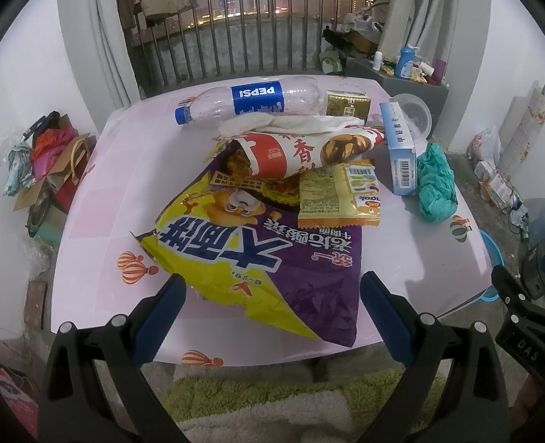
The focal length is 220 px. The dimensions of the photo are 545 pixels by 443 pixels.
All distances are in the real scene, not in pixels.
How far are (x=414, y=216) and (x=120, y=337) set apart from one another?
0.28 metres

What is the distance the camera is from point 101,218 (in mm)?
238

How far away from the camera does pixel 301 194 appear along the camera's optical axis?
212 millimetres

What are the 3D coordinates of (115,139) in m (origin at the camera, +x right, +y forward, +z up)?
(-0.345, 0.358, 0.175)

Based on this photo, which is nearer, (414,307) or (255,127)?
(414,307)

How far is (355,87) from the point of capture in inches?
17.08

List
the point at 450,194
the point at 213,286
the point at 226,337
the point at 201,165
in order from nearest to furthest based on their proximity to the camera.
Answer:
the point at 213,286, the point at 226,337, the point at 450,194, the point at 201,165

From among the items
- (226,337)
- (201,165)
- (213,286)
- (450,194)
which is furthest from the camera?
(201,165)

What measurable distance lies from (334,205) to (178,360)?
19.7cm

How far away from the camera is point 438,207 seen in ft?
0.60

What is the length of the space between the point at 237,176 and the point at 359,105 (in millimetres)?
232

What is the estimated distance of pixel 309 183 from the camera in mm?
220

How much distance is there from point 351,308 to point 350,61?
1.28 m

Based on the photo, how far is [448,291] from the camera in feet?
0.55

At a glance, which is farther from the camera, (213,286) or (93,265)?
(93,265)

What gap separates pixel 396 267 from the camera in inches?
7.41

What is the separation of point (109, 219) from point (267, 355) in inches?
10.18

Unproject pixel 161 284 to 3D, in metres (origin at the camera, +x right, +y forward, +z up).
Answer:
(-0.108, 0.188, -0.063)

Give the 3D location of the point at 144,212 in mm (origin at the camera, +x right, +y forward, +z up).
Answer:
(-161, 239, 10)

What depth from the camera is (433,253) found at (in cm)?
19.2

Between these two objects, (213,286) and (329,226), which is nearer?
(213,286)

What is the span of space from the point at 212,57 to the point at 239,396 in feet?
8.25

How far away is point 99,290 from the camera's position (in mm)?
180
